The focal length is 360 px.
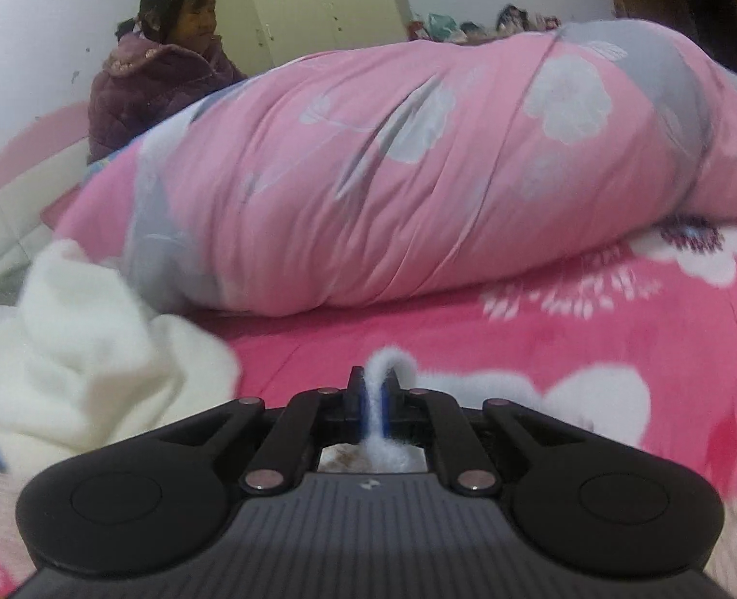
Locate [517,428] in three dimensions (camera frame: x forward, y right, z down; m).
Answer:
(0.074, 0.034, 0.029)

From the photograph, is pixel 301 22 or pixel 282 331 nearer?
pixel 282 331

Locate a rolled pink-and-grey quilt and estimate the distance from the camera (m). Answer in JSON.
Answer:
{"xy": [412, 174], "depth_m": 0.301}

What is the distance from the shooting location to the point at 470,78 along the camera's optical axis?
1.019 feet

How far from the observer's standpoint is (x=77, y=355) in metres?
0.295

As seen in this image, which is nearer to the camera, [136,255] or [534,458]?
[534,458]

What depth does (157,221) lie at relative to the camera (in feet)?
1.158

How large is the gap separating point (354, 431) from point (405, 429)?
0.52 inches

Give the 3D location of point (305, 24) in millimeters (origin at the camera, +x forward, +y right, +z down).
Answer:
(1517, -345, -1495)

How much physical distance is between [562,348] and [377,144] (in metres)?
0.249

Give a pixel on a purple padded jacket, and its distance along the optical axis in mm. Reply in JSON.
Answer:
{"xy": [156, 82], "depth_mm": 584}

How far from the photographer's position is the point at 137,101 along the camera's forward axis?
22.68 inches

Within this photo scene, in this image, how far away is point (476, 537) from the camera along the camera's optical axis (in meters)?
0.045

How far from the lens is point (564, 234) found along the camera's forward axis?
0.295m

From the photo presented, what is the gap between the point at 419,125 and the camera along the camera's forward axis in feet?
0.999

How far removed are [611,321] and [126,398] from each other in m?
0.482

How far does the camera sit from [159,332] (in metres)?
0.354

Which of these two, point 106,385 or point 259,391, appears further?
point 259,391

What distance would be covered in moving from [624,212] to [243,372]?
17.44 inches
